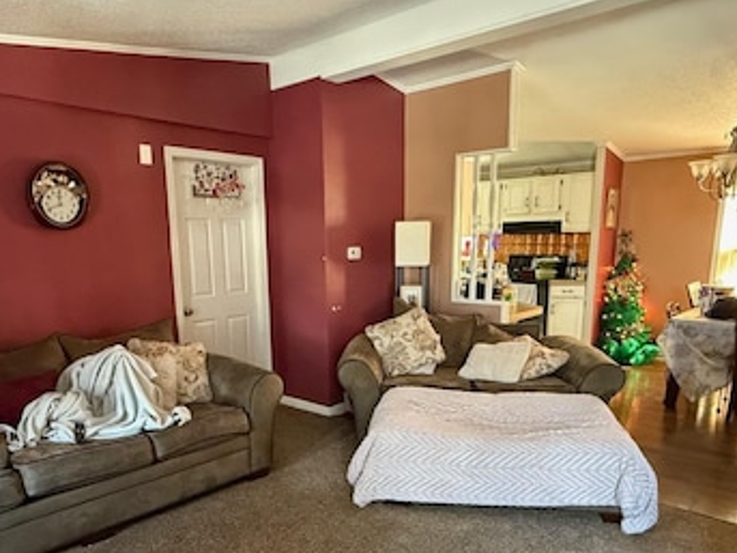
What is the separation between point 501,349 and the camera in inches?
146

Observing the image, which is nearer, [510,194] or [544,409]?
[544,409]

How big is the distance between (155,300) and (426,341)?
1.95 m

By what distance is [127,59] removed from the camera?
358 cm

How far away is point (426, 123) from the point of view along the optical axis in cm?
484

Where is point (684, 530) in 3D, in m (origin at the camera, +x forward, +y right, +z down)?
(2.55, 1.50, 1.23)

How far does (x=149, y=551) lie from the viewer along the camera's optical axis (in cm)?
231

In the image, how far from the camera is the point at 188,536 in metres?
2.43

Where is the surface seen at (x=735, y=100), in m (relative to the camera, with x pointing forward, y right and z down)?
(4.89, 2.97, -1.36)

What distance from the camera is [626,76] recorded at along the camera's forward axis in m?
4.38

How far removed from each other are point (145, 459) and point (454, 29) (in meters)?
2.76

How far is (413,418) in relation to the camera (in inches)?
113

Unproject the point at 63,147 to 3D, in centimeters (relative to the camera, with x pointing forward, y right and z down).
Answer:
(338, -186, -75)

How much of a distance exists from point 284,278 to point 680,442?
122 inches

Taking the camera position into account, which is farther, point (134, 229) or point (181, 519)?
point (134, 229)

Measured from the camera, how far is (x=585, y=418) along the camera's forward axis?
9.61 ft

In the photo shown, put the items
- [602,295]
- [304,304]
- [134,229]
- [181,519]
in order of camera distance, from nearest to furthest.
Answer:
[181,519] → [134,229] → [304,304] → [602,295]

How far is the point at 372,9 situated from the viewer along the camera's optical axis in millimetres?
3367

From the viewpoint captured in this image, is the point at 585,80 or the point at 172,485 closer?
the point at 172,485

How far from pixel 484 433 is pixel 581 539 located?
65cm

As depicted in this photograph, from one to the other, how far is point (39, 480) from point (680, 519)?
119 inches

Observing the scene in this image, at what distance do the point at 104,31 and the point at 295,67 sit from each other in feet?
4.38

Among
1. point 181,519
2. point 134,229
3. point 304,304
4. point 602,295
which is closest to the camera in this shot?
point 181,519
